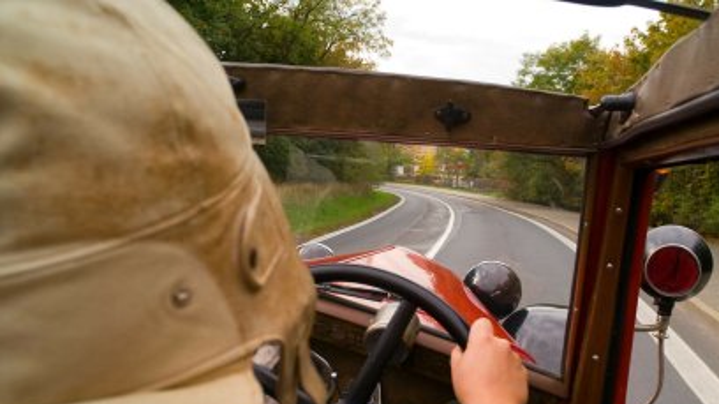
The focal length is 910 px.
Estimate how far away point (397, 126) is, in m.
1.724
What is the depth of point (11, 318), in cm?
100.4
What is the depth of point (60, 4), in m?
1.008
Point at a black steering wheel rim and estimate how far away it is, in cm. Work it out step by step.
Position in the image: (399, 290)
Endpoints: (312, 265), (467, 325)
Apparent size = sqrt((467 - 312)**2 + (325 - 265)**2) = 166 px
Actual size ~ 30.5 cm
Depth = focal length * actual size / apparent size = 910 * 30.5 / 166 = 167.2 cm
